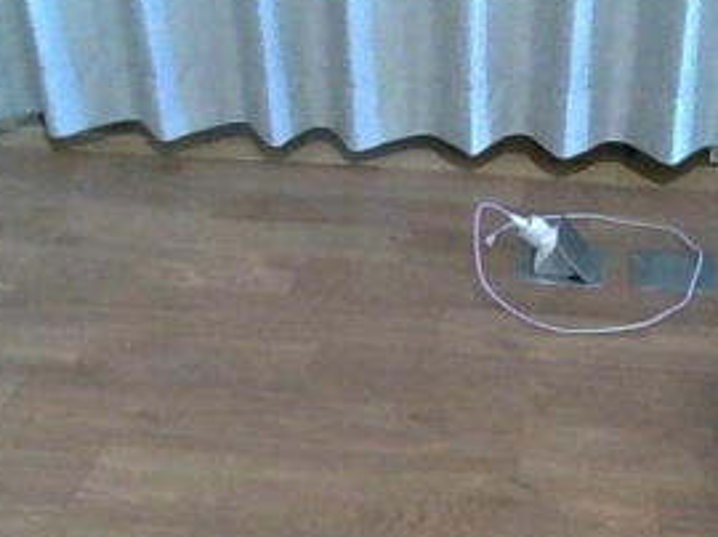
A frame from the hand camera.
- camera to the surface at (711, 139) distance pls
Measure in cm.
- 182.4 cm.
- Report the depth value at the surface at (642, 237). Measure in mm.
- 1583 mm.
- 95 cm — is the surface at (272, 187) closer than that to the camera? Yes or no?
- No.
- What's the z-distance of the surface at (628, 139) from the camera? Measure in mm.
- 1825 mm.
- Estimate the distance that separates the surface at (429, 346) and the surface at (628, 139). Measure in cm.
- 72.4 cm.
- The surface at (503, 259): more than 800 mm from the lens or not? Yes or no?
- Yes.
